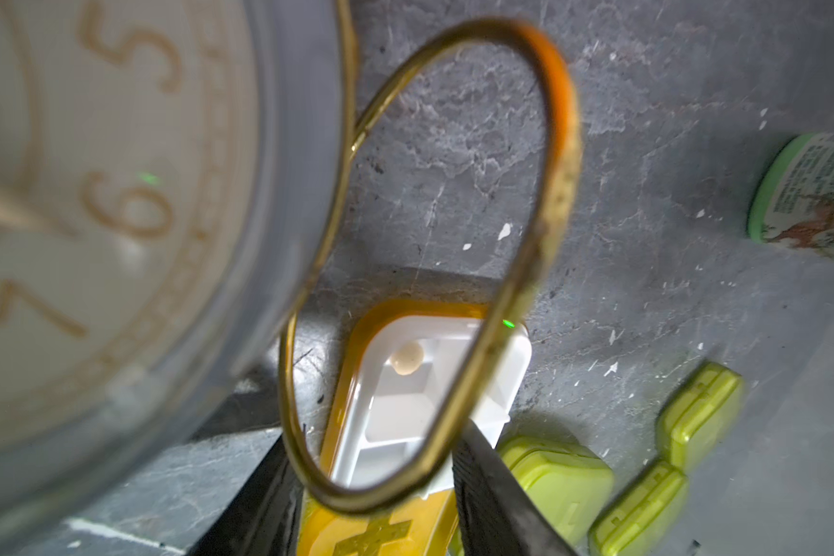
Q1. Distance between end-effector fingertips and the yellow-green lid at (697,419)?
1. 41 centimeters
2. 27 centimeters
A1. 2

